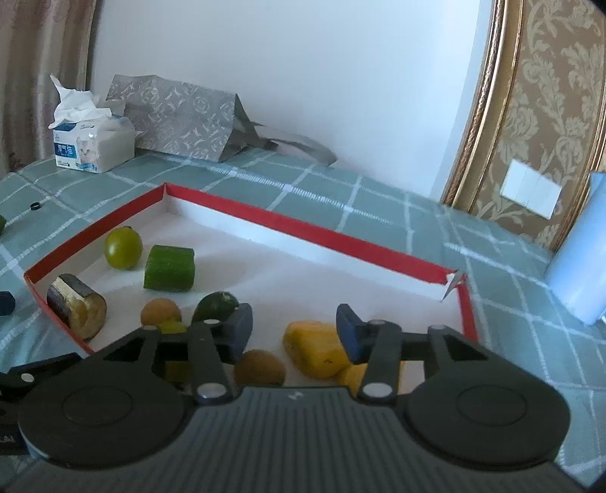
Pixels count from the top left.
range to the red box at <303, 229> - 263 millimeters.
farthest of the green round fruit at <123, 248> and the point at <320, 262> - The point at <320, 262>.
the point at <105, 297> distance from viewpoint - 180 millimeters.
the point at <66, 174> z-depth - 335 millimeters.
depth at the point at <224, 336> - 92 millimeters.
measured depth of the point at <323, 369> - 153 millimeters.
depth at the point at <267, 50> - 600 millimeters.
